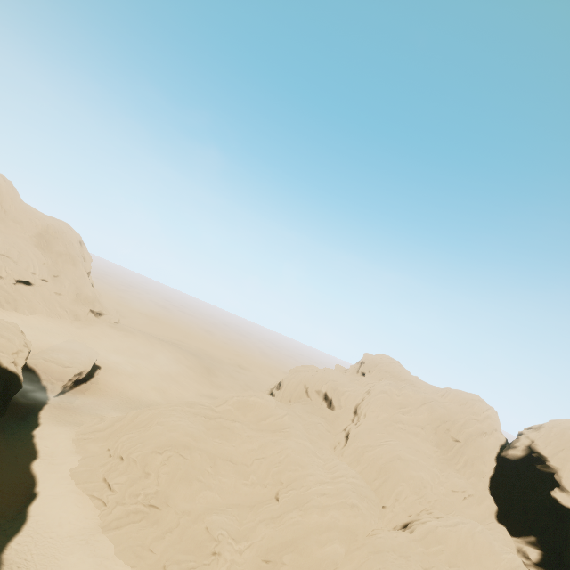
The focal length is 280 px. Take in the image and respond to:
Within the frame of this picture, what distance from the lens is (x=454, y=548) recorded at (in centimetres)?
3020

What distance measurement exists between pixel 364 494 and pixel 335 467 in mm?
4244

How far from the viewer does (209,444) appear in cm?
3347

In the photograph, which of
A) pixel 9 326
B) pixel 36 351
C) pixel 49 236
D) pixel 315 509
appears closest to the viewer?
pixel 315 509

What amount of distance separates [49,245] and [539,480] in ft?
325

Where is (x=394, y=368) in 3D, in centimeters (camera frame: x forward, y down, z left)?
(6091, 1780, -2332)

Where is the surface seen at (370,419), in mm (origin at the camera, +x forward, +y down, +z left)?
(44500, 20929, -13280)

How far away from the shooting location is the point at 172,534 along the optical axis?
2833 centimetres

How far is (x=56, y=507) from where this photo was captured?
28688 mm

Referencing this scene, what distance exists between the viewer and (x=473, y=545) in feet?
99.8

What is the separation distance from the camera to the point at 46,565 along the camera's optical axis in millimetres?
24500

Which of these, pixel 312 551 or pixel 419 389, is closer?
pixel 312 551

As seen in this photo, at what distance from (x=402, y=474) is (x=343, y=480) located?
9083mm

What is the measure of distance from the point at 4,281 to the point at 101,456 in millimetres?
46887

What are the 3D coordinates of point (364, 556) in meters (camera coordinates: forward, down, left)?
(28.12, 26.76, -7.87)

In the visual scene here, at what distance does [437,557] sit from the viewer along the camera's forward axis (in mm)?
29406

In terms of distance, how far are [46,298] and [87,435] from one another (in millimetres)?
41014

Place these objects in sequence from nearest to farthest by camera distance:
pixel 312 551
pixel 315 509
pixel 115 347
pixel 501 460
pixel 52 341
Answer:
pixel 312 551 < pixel 315 509 < pixel 501 460 < pixel 52 341 < pixel 115 347

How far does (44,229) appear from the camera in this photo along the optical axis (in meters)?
67.3

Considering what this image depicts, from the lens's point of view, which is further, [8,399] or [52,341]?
[52,341]

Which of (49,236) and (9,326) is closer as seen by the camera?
(9,326)

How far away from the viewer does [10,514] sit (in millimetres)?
27000

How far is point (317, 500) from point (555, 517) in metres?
29.1
